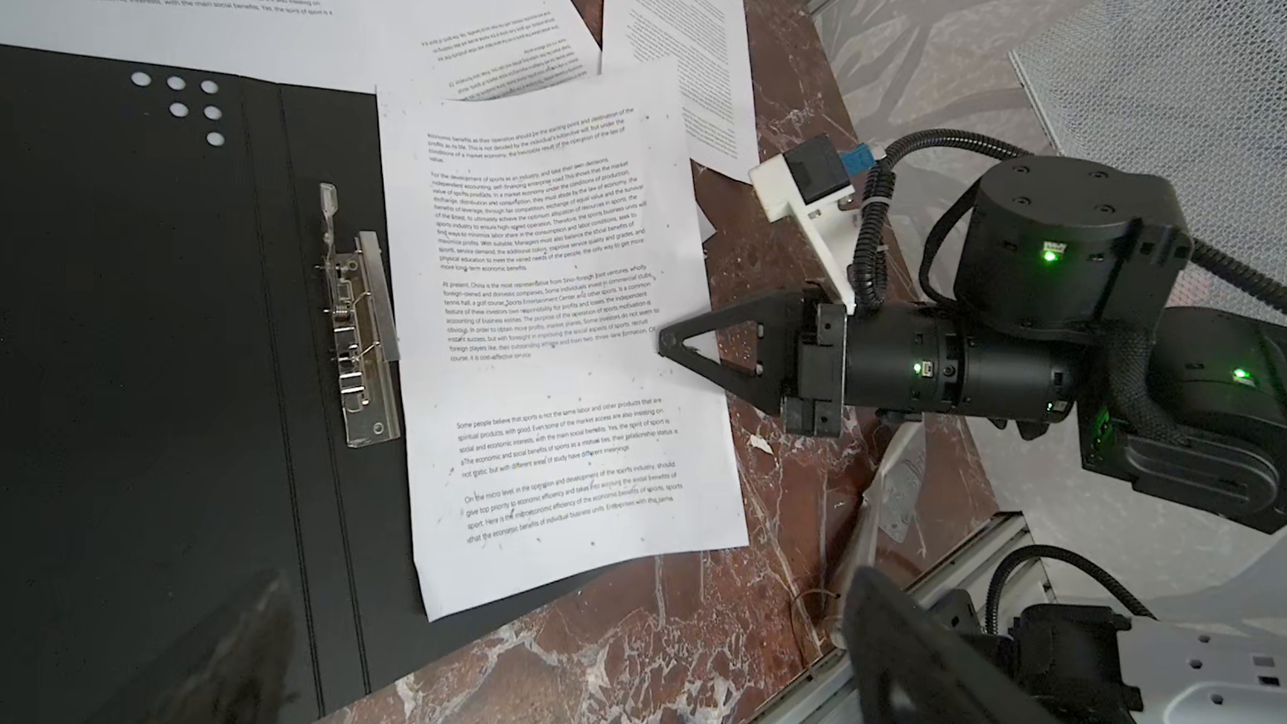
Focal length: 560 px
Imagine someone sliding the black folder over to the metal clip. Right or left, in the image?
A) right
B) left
A
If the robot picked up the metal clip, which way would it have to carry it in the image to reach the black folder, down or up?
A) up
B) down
B
